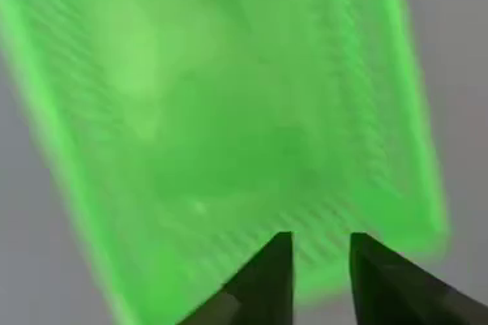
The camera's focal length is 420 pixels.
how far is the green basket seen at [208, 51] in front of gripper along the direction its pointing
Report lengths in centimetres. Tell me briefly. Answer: The green basket is 7.2 centimetres ahead.
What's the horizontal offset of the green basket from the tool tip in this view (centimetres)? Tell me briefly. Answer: Roughly 3.9 centimetres left for the green basket.
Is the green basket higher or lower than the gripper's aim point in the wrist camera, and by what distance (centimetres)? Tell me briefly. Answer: Nudge it 4.6 centimetres up.
